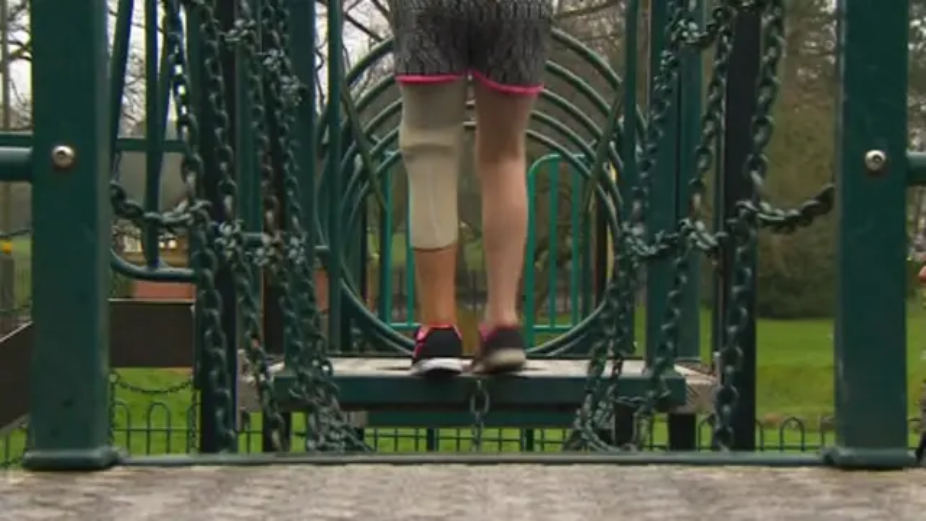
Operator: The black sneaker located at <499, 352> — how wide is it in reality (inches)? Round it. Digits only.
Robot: 3
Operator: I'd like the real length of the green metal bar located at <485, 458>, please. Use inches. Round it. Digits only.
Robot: 36
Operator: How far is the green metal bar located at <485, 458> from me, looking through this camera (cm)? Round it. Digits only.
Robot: 280
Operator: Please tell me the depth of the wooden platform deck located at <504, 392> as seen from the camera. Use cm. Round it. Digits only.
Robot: 402
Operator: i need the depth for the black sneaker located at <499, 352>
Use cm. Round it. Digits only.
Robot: 397
